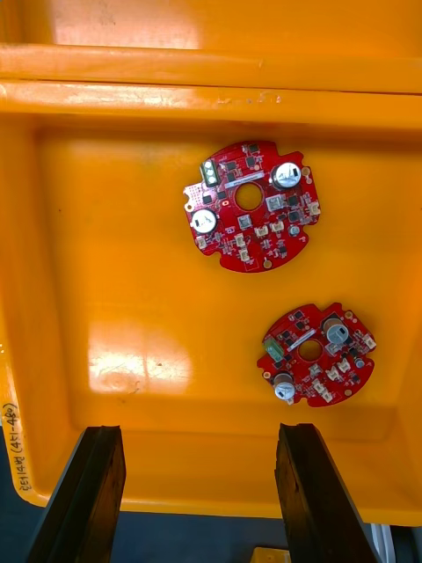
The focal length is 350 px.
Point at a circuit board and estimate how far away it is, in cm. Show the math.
Position in the image: (289, 196)
Edge pixels: (236, 143), (267, 269)
Span in the image = sqrt((267 - 236)^2 + (269 - 143)^2) = 130 px
True span: about 9.0 cm
Depth = focal length * true span / span in the image = 350 * 9.0 / 130 = 24.2 cm
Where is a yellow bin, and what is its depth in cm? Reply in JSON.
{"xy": [103, 286], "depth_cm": 27.6}
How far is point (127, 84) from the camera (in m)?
0.17
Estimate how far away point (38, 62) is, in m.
0.17
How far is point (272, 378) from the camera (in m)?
0.29
